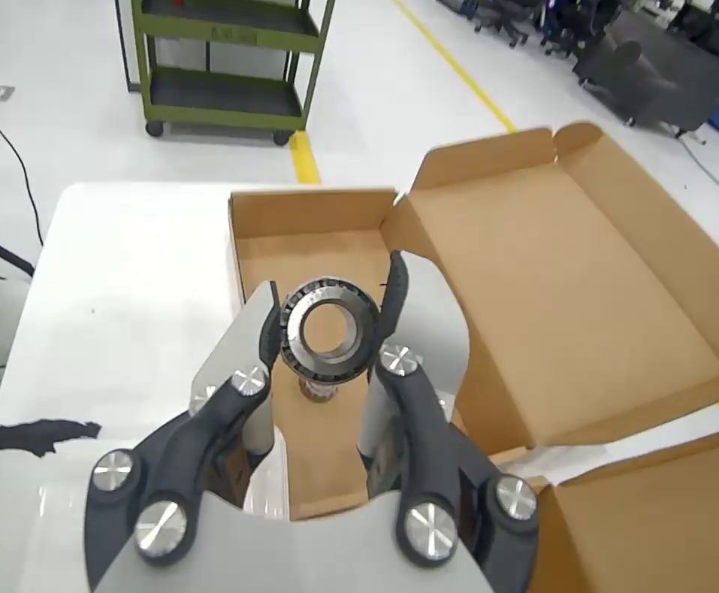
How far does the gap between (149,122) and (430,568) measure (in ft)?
5.329

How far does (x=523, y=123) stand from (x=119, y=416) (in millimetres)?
2574

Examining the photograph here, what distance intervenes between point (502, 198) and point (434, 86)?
2136mm

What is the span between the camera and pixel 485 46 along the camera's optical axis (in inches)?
113.56

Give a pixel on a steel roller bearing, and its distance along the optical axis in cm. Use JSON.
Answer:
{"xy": [330, 330], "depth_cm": 38.6}

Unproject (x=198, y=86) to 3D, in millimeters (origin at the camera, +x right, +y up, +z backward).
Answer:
(-651, 854, -1339)

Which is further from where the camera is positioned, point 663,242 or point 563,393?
point 663,242

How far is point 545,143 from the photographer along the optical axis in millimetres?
456

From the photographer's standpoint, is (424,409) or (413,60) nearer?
(424,409)

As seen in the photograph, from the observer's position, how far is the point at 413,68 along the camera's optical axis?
2.268 metres

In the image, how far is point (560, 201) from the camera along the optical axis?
17.44 inches

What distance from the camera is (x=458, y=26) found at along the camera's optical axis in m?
3.019

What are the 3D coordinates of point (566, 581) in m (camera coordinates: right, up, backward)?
(0.153, -0.210, -0.271)

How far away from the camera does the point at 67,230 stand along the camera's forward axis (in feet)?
1.215

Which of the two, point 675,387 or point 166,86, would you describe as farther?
point 166,86

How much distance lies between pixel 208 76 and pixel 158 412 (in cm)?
157.6

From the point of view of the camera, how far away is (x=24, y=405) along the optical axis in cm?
27.0

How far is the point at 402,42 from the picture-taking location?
2474 mm
